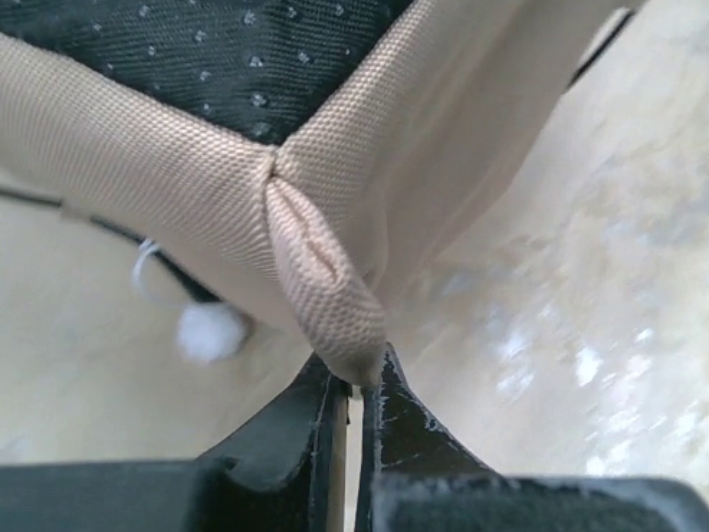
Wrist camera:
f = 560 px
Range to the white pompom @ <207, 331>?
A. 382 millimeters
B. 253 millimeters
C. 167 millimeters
A. 382 millimeters
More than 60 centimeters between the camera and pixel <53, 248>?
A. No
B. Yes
A. No
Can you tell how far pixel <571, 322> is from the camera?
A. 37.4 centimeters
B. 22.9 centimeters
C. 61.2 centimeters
A. 37.4 centimeters
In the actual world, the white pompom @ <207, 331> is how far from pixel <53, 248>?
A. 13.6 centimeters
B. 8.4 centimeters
A. 13.6 centimeters
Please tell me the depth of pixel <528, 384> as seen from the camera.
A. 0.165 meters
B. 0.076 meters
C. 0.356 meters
C. 0.356 meters
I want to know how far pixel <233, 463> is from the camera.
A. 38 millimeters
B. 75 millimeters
B. 75 millimeters
